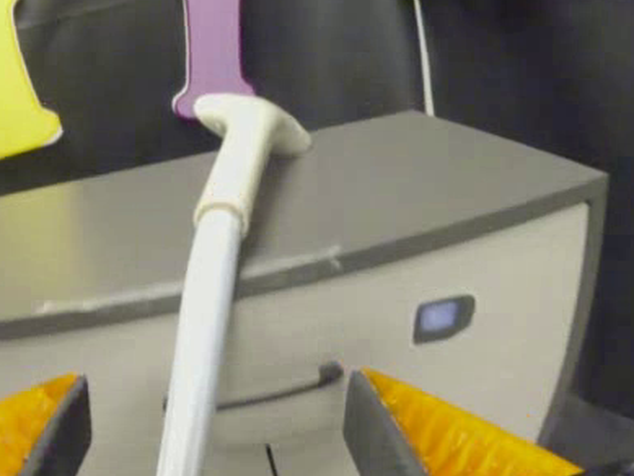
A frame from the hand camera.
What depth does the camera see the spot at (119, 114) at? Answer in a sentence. The z-distance from the camera to the spot at (119, 114) is 767 millimetres.
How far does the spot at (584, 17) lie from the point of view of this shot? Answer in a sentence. In this image, the depth of the spot at (584, 17) is roughly 534 millimetres.
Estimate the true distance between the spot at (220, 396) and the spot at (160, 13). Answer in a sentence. The spot at (220, 396) and the spot at (160, 13) are 686 millimetres apart.
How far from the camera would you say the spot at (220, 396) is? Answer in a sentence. The range from the camera to the spot at (220, 396) is 320 millimetres.
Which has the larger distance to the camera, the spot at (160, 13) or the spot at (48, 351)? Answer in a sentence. Of the two, the spot at (160, 13) and the spot at (48, 351), the farther is the spot at (160, 13).
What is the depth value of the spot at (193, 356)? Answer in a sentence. Along the camera's viewing axis, the spot at (193, 356) is 246 millimetres out.
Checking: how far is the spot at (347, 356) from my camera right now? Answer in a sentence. The camera is separated from the spot at (347, 356) by 334 millimetres.
